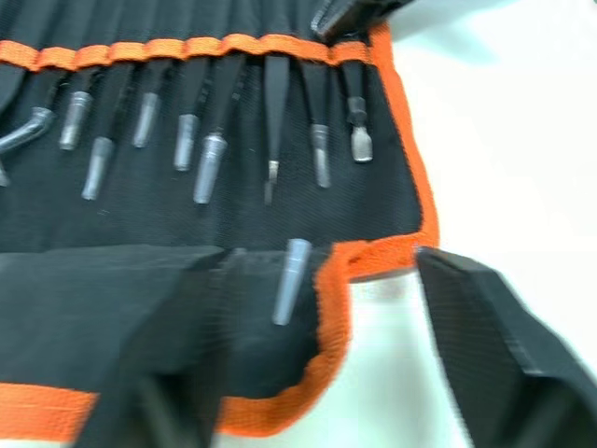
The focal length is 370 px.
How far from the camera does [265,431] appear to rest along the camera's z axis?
8.4 cm

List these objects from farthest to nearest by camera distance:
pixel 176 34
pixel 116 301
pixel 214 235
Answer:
pixel 176 34 > pixel 214 235 > pixel 116 301

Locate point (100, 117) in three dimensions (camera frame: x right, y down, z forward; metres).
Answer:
(-0.076, -0.040, 0.138)

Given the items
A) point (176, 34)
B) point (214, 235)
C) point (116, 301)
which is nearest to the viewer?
point (116, 301)

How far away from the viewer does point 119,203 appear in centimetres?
12.5

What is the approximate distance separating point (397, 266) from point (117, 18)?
0.16 m

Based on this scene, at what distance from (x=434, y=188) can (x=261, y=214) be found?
0.06 metres

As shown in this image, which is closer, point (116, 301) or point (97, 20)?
point (116, 301)

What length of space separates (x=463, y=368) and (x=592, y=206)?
0.308 feet

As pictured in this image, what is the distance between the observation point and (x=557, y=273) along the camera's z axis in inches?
4.53

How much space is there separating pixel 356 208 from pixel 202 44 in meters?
0.10

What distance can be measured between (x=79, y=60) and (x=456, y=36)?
0.16m

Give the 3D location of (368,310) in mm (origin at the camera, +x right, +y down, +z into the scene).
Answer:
(21, 26, 109)

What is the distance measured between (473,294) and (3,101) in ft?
0.56

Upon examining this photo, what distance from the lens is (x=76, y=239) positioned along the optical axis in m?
0.12

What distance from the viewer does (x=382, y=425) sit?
0.09m

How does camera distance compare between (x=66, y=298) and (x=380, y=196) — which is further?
(x=380, y=196)

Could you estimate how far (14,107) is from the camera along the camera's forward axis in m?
0.14

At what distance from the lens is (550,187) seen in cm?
12.9

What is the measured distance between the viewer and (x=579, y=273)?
4.53 inches

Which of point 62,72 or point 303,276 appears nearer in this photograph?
point 303,276

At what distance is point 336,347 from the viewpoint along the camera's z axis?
0.09m

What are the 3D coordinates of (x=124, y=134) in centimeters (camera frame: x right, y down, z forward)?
(-6.5, -3.3, 13.6)
